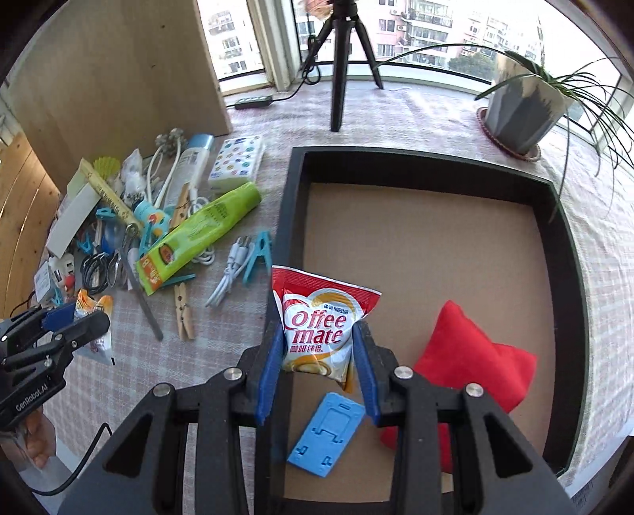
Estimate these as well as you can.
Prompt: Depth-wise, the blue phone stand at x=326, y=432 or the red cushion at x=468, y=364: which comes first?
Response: red cushion

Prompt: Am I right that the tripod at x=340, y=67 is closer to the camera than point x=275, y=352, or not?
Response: Nope.

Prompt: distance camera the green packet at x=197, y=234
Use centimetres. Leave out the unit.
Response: 22.4

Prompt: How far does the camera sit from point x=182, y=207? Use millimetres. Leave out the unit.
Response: 237

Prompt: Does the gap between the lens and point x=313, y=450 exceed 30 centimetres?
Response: Nope.

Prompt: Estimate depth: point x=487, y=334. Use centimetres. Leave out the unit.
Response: 17.9

